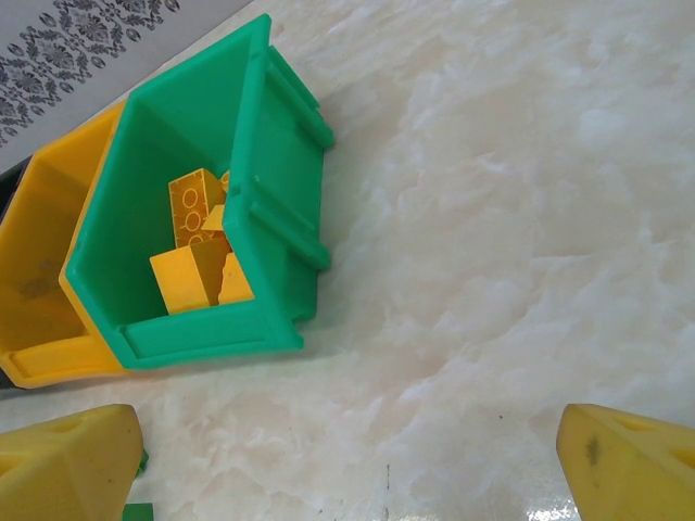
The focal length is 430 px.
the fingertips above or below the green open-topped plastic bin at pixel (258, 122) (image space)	Below.
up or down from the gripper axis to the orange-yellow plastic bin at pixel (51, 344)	Down.
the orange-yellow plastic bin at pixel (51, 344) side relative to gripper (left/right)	Left.
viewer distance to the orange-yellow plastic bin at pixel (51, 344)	10.7 inches.
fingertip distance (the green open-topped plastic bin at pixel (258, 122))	6.3 inches.
